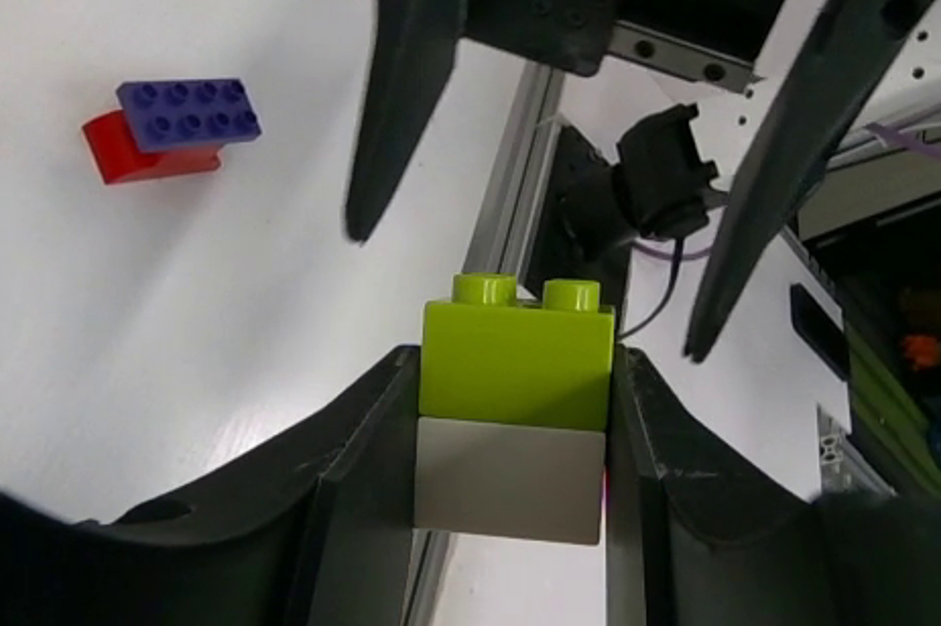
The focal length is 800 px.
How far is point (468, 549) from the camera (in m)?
0.475
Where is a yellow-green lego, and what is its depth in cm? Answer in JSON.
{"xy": [507, 362], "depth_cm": 13.3}
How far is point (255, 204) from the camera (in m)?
0.449
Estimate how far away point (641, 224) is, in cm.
60.7
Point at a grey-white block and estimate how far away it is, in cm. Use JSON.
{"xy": [494, 480], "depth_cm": 13.4}
